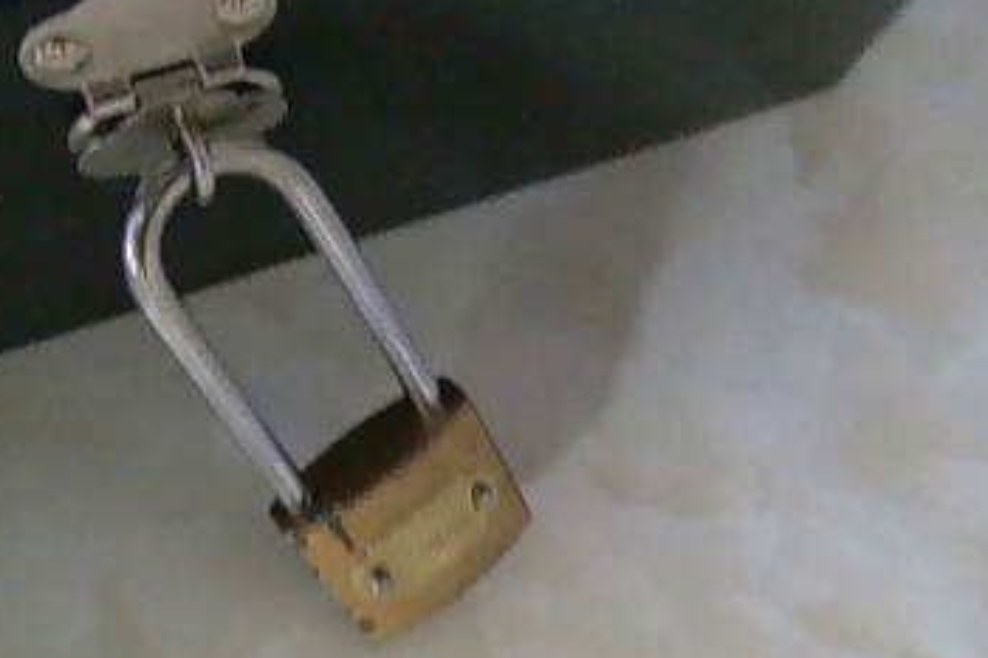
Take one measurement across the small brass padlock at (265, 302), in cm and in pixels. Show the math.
True size ≈ 2.4 cm
Opposite edges: (173, 349), (360, 256)
Apparent size = √((360 − 173)² + (349 − 256)²) = 209 px
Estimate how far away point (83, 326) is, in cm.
16.7
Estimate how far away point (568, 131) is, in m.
0.17
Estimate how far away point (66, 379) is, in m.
0.17
